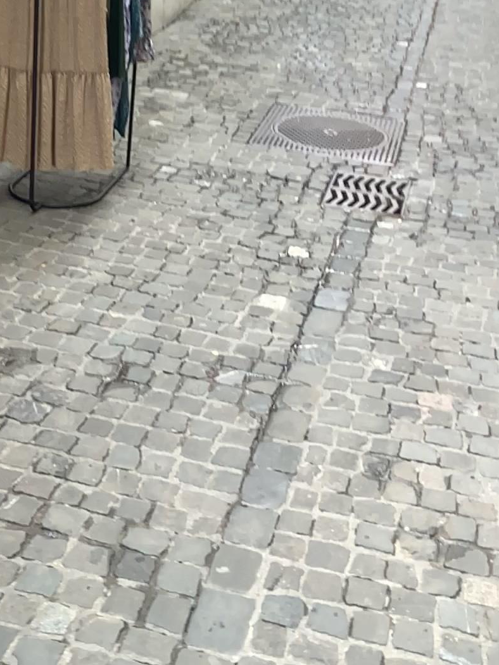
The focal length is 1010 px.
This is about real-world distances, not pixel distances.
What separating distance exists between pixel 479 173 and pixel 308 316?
5.63ft

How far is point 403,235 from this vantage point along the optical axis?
14.2ft

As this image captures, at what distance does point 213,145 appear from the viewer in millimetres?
4870

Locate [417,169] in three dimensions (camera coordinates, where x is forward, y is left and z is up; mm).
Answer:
(4861, -812, 790)

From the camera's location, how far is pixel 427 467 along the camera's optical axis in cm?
289

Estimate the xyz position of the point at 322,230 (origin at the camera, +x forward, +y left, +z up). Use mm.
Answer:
(4317, -313, 437)

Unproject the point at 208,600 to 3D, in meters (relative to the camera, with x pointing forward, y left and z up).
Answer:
(2.33, 0.09, -0.60)

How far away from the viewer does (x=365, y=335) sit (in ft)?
11.7

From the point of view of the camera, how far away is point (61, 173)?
13.8ft

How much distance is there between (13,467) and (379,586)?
982 millimetres

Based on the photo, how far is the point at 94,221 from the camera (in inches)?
164

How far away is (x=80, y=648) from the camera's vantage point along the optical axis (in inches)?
85.3

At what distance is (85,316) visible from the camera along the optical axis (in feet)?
11.3

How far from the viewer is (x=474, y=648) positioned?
89.9 inches

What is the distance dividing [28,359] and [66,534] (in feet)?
2.80
